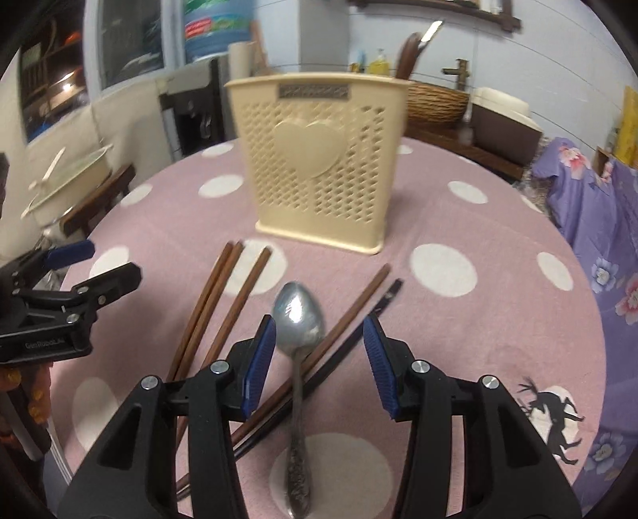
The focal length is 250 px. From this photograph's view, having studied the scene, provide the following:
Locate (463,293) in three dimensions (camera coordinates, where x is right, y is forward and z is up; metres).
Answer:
(0.129, 0.192, -0.032)

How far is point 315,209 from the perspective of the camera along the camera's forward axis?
215mm

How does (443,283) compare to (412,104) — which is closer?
(443,283)

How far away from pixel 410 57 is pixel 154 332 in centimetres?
31.0

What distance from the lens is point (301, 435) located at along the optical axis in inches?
4.59

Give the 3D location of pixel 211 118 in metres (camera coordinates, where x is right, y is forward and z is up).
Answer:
(-0.384, 0.706, 0.493)

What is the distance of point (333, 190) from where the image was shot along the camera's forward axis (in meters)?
0.196

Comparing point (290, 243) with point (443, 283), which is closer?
point (443, 283)

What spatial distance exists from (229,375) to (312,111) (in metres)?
0.165

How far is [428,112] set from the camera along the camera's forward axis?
593 millimetres

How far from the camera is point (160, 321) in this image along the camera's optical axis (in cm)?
17.3

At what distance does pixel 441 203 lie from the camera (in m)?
0.301

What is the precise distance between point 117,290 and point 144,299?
0.313 ft

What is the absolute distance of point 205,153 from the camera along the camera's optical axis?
46.1cm

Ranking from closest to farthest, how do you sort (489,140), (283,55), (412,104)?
(489,140)
(412,104)
(283,55)

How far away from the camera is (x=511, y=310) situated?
175 millimetres

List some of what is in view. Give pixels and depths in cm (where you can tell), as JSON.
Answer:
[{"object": "purple floral cloth", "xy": [598, 207]}, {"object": "cream perforated utensil holder", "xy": [322, 167], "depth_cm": 18.2}, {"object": "metal spoon", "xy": [296, 319], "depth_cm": 15.6}]

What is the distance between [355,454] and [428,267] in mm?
172
